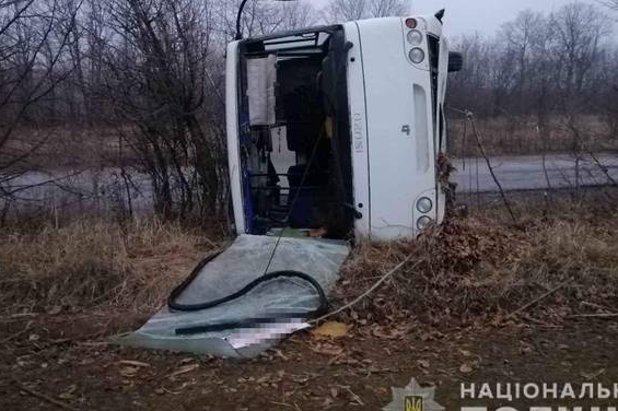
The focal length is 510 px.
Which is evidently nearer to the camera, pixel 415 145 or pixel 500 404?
pixel 500 404

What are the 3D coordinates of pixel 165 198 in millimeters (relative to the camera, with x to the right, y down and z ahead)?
(-2036, -102, 7332)

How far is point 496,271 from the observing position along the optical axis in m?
4.22

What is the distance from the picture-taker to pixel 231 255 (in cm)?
444

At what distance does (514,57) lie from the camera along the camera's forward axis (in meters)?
27.8

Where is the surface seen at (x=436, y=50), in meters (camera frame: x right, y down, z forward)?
(1.20, -1.45, 4.80)

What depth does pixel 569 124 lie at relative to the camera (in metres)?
8.36

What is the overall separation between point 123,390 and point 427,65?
3482 millimetres

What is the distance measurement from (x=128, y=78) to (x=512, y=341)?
19.5 ft

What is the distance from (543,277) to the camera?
4.14m

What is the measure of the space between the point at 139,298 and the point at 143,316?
0.42 metres

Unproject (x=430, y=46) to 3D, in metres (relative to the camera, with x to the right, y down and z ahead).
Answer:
(1.12, -1.46, 4.71)

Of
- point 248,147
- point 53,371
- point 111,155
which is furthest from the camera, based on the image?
point 111,155

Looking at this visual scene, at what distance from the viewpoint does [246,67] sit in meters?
5.29

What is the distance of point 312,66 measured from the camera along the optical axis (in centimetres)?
570

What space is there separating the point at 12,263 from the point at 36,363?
1.83 m

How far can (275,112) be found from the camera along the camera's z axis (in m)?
5.47

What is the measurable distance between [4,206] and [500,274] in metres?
5.76

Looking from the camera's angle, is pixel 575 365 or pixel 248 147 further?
pixel 248 147

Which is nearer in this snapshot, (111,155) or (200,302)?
(200,302)

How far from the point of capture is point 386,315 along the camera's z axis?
381 cm

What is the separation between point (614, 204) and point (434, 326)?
16.2ft

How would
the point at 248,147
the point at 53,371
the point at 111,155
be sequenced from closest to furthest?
the point at 53,371 → the point at 248,147 → the point at 111,155
